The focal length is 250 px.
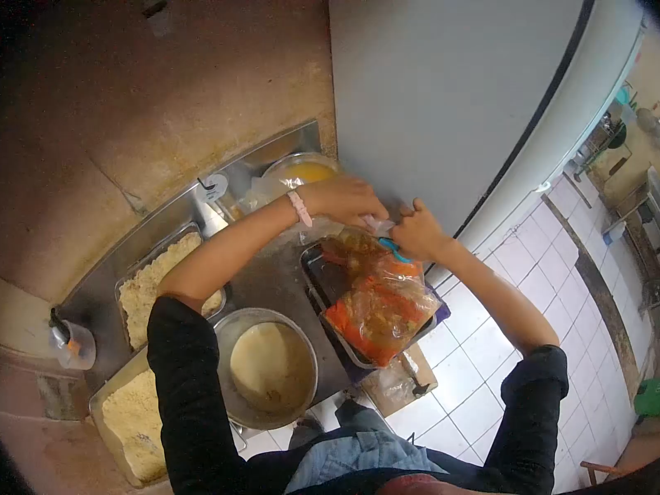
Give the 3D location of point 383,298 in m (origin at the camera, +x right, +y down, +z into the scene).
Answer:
(0.107, 0.103, 0.498)

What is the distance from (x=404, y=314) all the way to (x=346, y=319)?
0.12 m

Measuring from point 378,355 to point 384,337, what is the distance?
0.04 meters

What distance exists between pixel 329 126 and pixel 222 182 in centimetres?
33.2

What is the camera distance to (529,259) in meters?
1.41

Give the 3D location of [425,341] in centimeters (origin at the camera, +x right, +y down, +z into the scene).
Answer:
(53.3, 53.0, 128.8)

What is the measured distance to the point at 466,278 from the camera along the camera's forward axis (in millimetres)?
320

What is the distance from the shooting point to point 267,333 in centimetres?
54.2

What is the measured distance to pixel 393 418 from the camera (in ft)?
3.72

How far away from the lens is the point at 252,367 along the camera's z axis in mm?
505

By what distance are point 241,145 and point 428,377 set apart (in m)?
1.01

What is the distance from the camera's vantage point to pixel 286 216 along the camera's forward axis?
0.31 m

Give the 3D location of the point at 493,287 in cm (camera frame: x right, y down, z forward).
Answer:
(22.8, 5.4, 29.9)

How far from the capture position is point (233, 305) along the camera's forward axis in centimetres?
63.1

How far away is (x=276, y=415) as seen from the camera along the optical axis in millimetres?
405

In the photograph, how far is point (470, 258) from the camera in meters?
0.33
